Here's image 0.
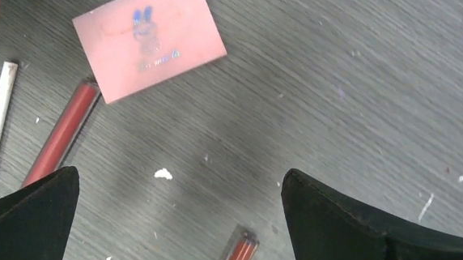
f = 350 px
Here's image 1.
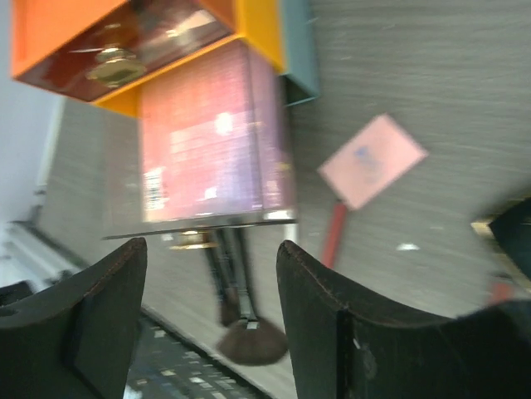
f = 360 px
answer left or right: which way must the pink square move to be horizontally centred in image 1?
left

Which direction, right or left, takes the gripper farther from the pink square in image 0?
right

